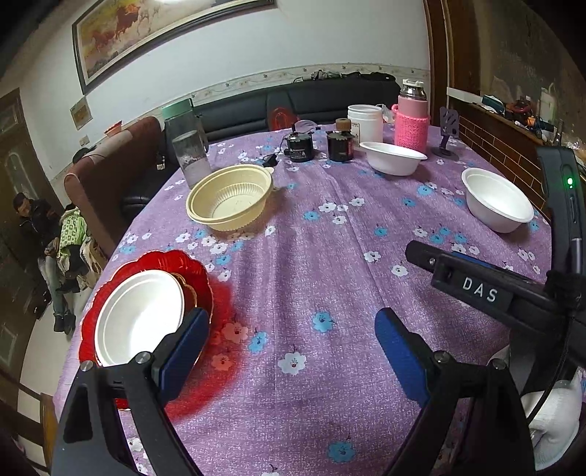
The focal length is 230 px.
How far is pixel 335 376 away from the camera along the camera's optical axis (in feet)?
0.574

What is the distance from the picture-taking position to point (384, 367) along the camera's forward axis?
171mm

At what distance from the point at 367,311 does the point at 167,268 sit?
0.243 metres

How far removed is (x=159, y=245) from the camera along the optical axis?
346 millimetres

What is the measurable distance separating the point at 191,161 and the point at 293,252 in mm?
324

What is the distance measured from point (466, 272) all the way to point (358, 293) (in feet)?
0.491

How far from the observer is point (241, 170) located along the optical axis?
0.386 m

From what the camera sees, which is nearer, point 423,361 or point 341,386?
point 423,361

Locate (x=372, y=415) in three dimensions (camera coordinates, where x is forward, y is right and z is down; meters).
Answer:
(0.142, 0.067, 0.143)

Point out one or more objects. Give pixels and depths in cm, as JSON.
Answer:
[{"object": "pink-sleeved flask", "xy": [412, 117], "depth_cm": 36.6}, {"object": "cream plastic bowl", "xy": [231, 198], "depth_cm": 39.9}, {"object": "red plate", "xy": [200, 273], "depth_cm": 22.9}, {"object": "white tub", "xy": [364, 123], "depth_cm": 43.2}, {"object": "phone stand", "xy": [447, 133], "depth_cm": 41.5}, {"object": "green lid", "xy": [177, 109], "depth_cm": 35.0}]

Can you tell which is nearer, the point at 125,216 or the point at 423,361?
the point at 423,361

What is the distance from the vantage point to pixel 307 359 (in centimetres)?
19.1

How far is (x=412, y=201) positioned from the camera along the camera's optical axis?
33.4 cm

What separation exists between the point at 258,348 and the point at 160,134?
6.466 ft

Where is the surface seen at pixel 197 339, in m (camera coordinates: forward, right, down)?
(0.096, -0.046, 0.045)

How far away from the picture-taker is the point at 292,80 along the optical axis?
4.444 feet

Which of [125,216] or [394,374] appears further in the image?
[125,216]

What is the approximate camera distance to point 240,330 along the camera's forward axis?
221 mm
